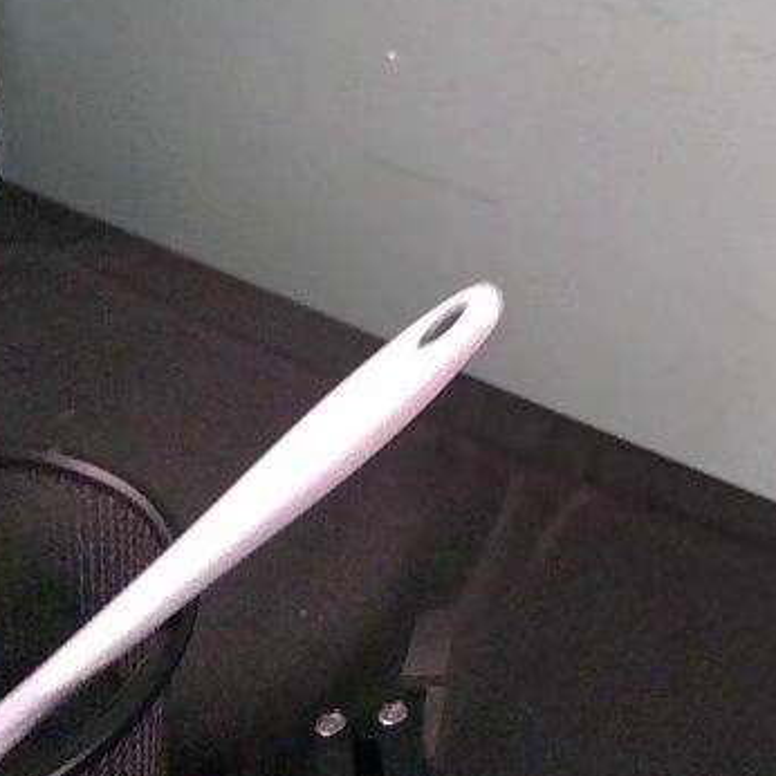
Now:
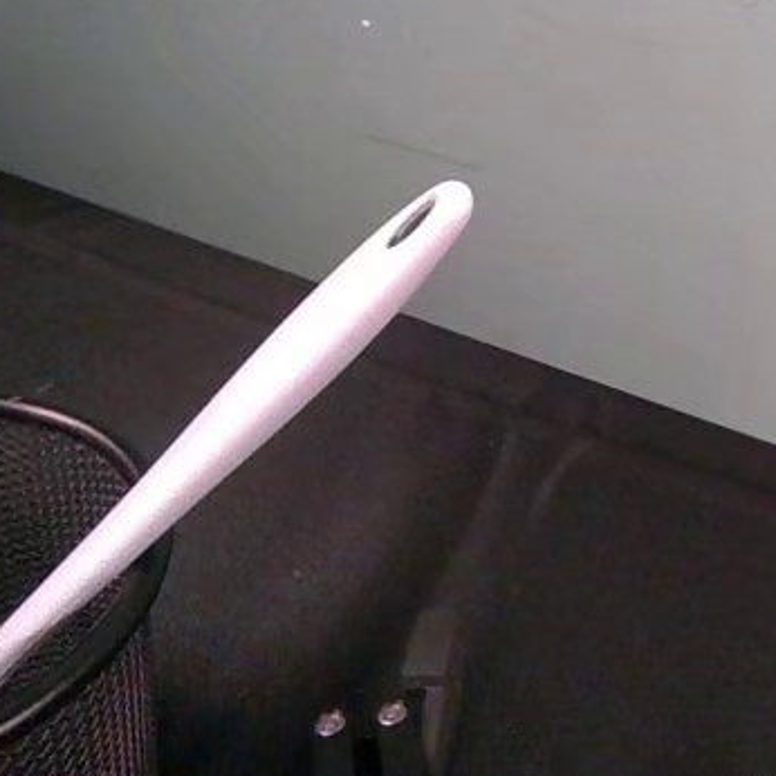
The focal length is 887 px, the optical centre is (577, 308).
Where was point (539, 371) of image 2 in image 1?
[546, 417]
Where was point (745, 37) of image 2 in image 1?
[762, 88]
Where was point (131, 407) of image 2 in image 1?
[152, 440]
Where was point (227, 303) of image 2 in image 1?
[245, 335]
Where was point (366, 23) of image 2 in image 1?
[392, 56]
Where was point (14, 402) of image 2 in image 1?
[53, 454]
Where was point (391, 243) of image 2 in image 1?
[422, 342]
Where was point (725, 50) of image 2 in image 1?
[742, 100]
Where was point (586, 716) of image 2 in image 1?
[578, 769]
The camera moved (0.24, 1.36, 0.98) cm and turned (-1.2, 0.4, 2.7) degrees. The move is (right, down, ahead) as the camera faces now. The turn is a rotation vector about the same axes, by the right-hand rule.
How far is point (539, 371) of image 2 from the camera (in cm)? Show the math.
In image 1: (546, 417)
Lens distortion: small
Without the rotation = (546, 417) rotated by (1.2, -0.4, -2.7) degrees = (545, 400)
Shift in y = 400 − 371 = 29 px
Pixels from centre = 400 − 308 = 92 px
Depth = (focal length × move down − pixels from centre × move ahead) / shift = (887 × 1.36 − 92 × 0.98) / 29 = (1206.32 − 90.16) / 29 = 1116.16 / 29 = 38.5 cm
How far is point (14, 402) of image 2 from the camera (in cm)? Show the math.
In image 1: (53, 454)
Lens distortion: small
Without the rotation = (53, 454) rotated by (1.2, -0.4, -2.7) degrees = (54, 460)
Shift in y = 460 − 402 = 58 px
Pixels from centre = 460 − 308 = 152 px
Depth = (focal length × move down − pixels from centre × move ahead) / shift = (887 × 1.36 − 152 × 0.98) / 58 = (1206.32 − 148.96) / 58 = 1057.36 / 58 = 18.2 cm
